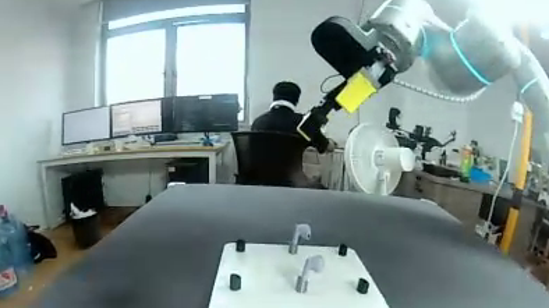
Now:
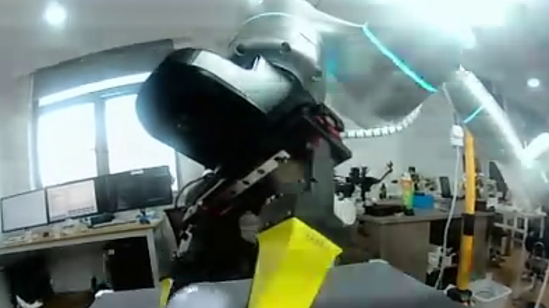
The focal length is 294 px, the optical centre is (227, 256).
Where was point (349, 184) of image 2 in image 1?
[411, 140]
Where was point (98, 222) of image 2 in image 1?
[161, 140]
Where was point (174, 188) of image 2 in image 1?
[240, 117]
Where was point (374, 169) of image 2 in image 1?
[437, 132]
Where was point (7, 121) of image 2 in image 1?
[73, 44]
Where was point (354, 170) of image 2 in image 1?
[419, 128]
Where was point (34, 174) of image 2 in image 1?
[99, 92]
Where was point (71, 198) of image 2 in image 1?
[136, 116]
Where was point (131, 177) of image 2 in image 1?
[199, 101]
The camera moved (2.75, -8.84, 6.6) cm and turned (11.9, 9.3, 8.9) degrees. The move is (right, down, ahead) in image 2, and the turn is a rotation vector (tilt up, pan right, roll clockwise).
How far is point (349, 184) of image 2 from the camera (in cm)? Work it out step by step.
Match in image 1: (411, 140)
Lens distortion: too large to triangulate
Depth by eye ≈ 169.3 cm
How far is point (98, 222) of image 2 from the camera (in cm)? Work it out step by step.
Match in image 1: (161, 140)
Lens distortion: too large to triangulate
Depth by eye ≈ 229.1 cm
